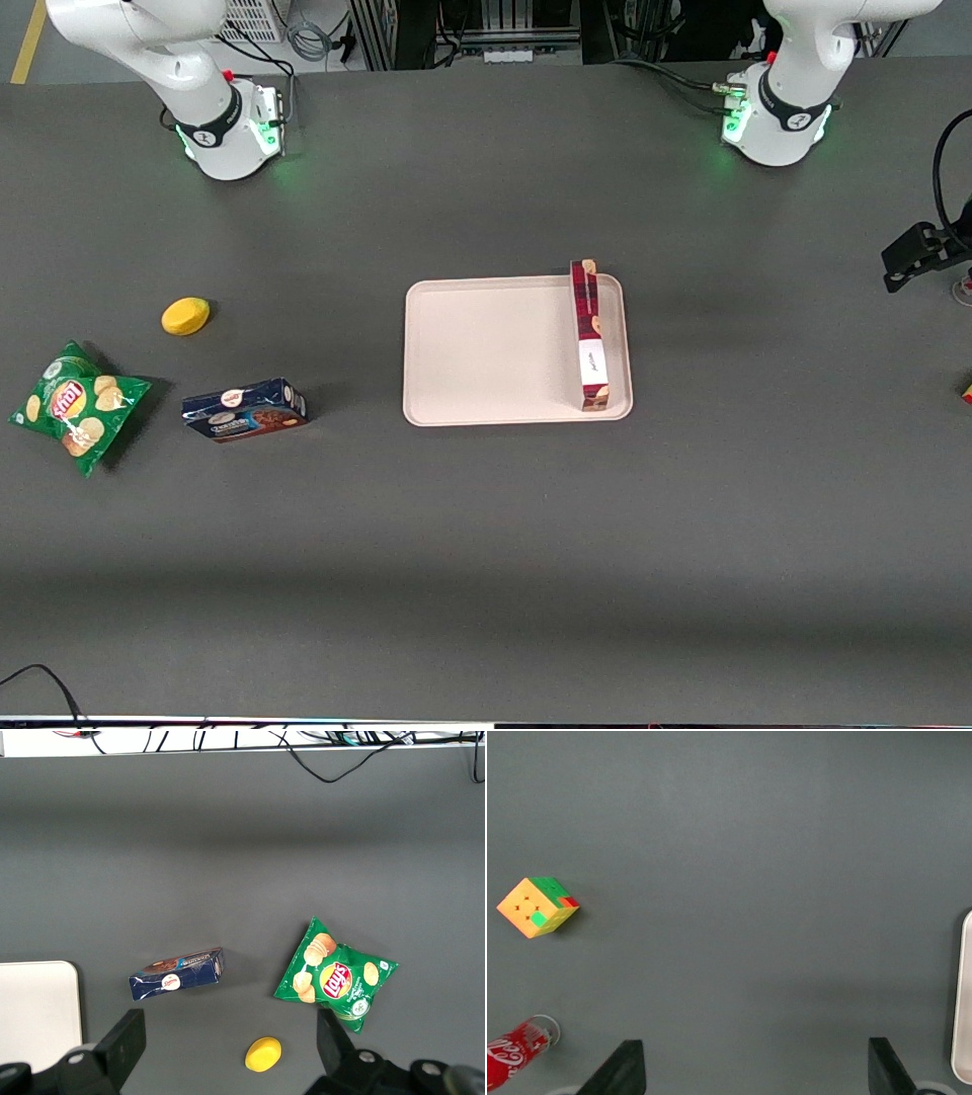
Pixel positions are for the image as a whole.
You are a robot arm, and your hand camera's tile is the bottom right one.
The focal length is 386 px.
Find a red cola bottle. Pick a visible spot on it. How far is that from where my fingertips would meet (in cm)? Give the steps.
Where the fingertips would meet: at (752, 1039), depth ≈ 16.3 cm
Red cola bottle: at (501, 1055), depth ≈ 46.3 cm
Forward = object depth - fingertip depth = 46.3 - 16.3 = 30.0 cm
Right of the fingertips ≈ -32.7 cm
Down from the fingertips ≈ 11.5 cm
Straight-line distance = sqrt(forward^2 + right^2 + down^2) = sqrt(30.0^2 + (-32.7)^2 + 11.5^2) = 45.8 cm
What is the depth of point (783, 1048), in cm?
56.8
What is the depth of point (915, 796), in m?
0.525
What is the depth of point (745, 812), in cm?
52.7
